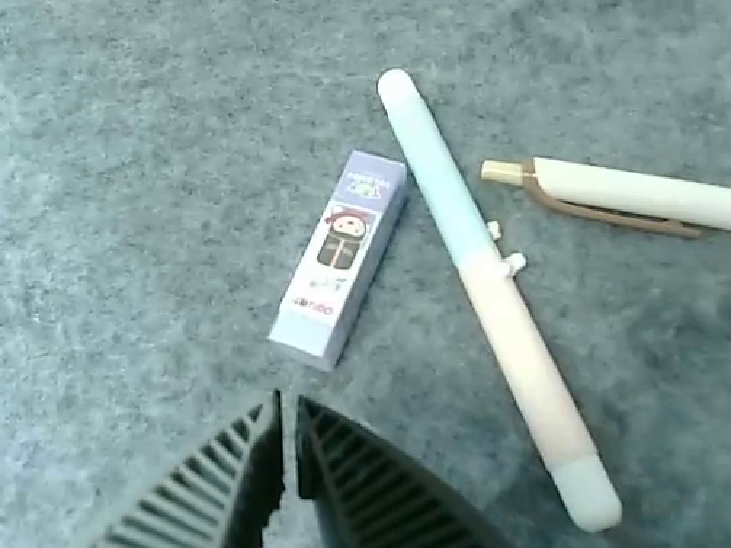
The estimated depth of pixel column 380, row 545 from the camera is 3.4 inches.
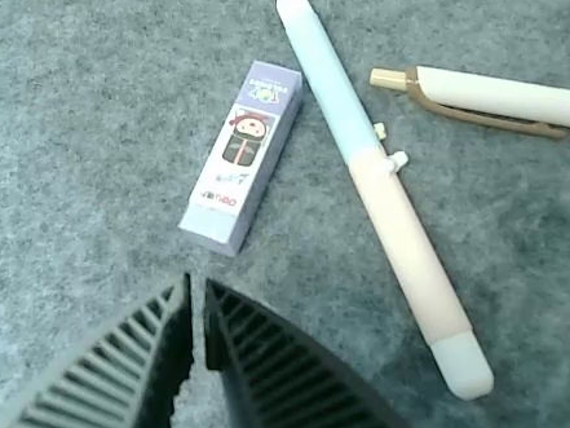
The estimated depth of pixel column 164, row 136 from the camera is 7.8 inches.
